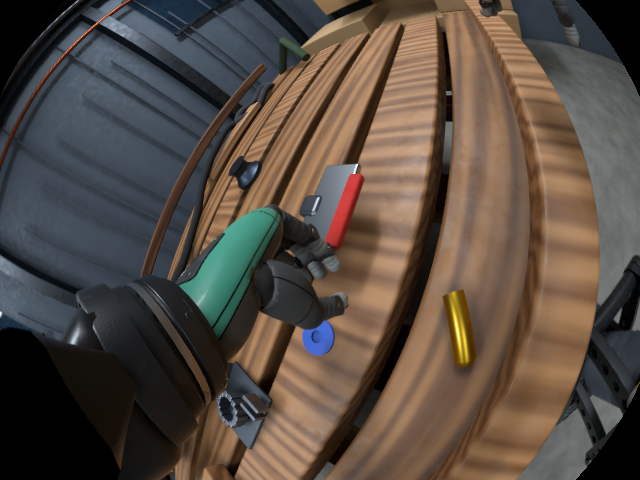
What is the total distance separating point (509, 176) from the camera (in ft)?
0.64

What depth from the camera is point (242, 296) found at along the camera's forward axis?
7.9cm

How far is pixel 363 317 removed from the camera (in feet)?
0.85

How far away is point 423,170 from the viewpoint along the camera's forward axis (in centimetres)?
28.0

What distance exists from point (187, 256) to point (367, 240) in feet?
2.22

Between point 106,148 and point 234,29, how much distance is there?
1785 mm

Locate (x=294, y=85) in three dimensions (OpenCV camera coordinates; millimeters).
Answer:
(-116, -700, 776)

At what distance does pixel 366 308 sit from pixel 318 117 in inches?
21.29

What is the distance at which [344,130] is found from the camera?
0.43 metres

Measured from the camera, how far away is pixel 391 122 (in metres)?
0.35

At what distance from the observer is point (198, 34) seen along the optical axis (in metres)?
1.11

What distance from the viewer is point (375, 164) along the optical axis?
33.9 cm

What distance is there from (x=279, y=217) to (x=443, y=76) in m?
0.60

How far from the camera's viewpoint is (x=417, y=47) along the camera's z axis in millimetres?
397

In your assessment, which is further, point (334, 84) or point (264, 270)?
point (334, 84)

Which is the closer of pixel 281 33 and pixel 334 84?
pixel 334 84

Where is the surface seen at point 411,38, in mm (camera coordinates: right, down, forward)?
(310, -682, 433)

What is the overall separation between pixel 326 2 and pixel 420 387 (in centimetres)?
289.8

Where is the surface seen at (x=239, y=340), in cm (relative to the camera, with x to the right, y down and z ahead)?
(-3.2, 4.0, 7.4)

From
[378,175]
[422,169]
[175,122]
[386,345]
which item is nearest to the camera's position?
[386,345]

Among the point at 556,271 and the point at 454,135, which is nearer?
the point at 556,271

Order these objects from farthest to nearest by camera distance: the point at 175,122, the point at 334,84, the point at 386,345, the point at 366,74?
the point at 175,122, the point at 334,84, the point at 366,74, the point at 386,345

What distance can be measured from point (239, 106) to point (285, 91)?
3.713 feet
